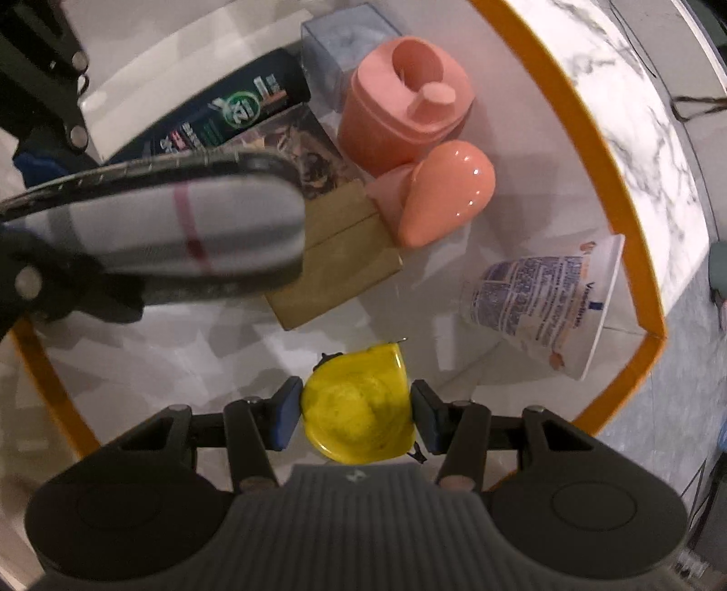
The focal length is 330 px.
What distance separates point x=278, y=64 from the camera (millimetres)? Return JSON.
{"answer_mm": 151}
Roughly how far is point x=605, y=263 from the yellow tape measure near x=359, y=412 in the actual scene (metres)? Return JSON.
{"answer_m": 0.117}
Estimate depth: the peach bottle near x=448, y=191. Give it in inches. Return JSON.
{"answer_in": 4.0}
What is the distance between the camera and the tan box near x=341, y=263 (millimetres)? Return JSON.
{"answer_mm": 141}
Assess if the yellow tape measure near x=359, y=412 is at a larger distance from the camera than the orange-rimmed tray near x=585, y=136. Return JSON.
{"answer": true}
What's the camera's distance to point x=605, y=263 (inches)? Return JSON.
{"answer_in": 4.2}
